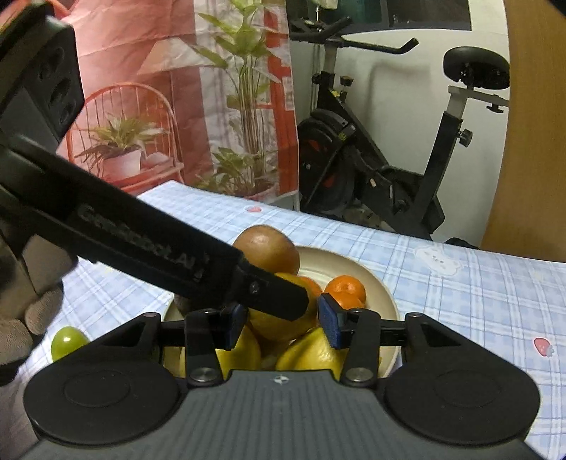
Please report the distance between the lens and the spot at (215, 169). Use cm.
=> roughly 94.8cm
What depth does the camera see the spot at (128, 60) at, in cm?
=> roughly 59.9cm
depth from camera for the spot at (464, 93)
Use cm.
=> roughly 50.9cm
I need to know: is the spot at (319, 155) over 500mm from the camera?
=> yes
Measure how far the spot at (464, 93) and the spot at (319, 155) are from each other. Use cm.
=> roughly 68.0cm
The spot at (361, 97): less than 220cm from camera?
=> yes
